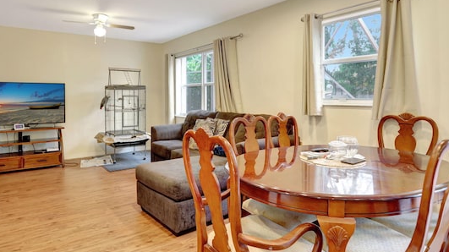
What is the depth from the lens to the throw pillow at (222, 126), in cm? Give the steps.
Edge pixels: (223, 119), (220, 135)
Real size parallel to the image plane: about 24.7 cm
Size in the image = sqrt((223 - 220)^2 + (135 - 119)^2) = 16 px
Focal length: about 280 px
Distance from the camera = focal length * real size / size in the image = 280 * 24.7 / 16 = 432.2 cm
